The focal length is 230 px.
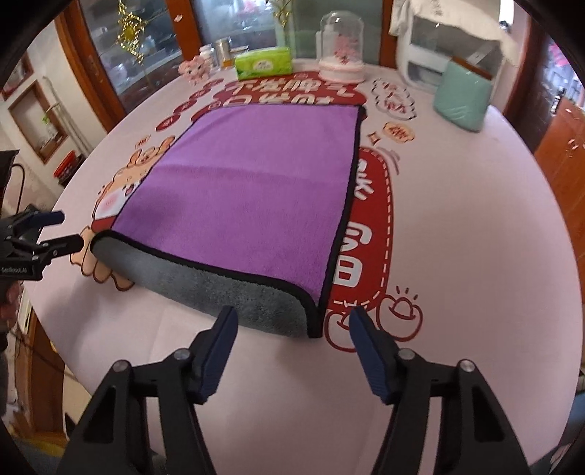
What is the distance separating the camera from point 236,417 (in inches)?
5.38

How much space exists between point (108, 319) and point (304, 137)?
33.0 centimetres

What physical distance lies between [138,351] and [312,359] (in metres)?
0.166

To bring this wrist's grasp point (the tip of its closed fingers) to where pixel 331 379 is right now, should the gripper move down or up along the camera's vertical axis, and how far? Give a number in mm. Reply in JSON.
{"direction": "down", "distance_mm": 61}

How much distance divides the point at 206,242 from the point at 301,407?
170mm

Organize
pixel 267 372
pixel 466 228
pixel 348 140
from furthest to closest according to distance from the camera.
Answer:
1. pixel 348 140
2. pixel 466 228
3. pixel 267 372

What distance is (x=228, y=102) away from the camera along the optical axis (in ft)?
1.187

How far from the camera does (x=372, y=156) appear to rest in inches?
9.86

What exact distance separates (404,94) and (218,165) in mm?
411

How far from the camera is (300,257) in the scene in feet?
0.629

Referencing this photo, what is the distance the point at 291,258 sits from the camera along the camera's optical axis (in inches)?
7.54

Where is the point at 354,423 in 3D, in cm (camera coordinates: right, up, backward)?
(4.7, -13.2, -12.9)

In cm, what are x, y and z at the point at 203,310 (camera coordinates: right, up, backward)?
(-7.7, -5.1, -17.6)

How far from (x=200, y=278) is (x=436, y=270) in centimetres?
21.4

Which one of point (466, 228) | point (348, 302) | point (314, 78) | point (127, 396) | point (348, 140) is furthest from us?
point (314, 78)

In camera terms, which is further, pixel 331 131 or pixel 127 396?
pixel 331 131

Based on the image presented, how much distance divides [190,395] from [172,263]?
6.28 inches

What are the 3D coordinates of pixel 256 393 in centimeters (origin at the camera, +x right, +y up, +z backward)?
(-2.9, -11.0, -14.6)

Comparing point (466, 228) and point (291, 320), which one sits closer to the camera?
point (291, 320)

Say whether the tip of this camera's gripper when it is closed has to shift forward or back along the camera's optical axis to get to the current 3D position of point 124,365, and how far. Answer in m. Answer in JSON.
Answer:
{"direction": "back", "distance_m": 0.070}

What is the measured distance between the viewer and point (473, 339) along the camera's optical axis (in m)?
0.143

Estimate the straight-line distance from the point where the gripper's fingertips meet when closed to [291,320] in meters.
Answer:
0.032

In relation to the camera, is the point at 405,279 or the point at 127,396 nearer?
the point at 127,396

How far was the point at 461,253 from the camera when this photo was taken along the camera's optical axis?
182 millimetres

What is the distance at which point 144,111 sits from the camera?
1.429 feet

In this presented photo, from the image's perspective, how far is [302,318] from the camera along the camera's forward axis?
157mm

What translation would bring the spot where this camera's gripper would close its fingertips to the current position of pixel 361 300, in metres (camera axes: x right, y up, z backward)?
(0.054, -0.004, -0.045)
